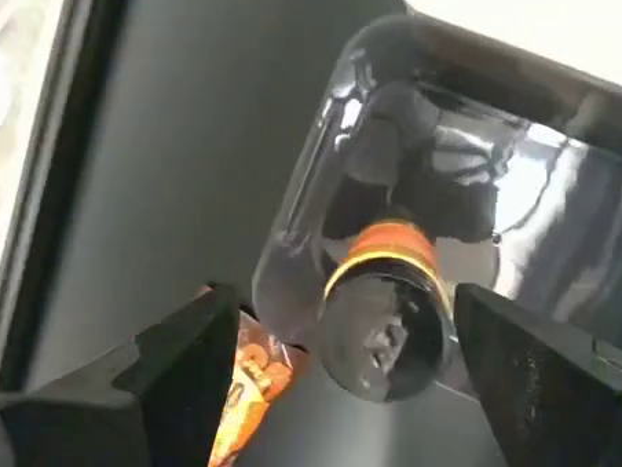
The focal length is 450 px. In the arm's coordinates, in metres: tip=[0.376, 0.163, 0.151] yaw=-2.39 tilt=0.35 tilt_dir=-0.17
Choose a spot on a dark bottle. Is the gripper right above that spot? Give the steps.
Dark bottle: pixel (380, 314)
Where the gripper would land: (362, 276)
Offset right in the picture ≈ 0.006 m
Offset up in the picture ≈ -0.013 m
Picture right, in the arm's axes = (cos(yaw), sin(yaw)) = (cos(-2.39), sin(-2.39)) = (-0.731, -0.683)
Picture up, in the arm's axes = (-sin(yaw), cos(yaw)) = (0.683, -0.731)
Move = offset right × picture right + offset up × picture up = 0.006 × (-0.731, -0.683) + (-0.013) × (0.683, -0.731) = (-0.013, 0.005) m
Goal = tip + move = (0.376, 0.163) + (-0.013, 0.005) = (0.363, 0.168) m
Length of the move = √((-0.013)² + 0.005²) = 0.014 m
Lined up (within 0.02 m)? 0.014 < 0.02, so yes
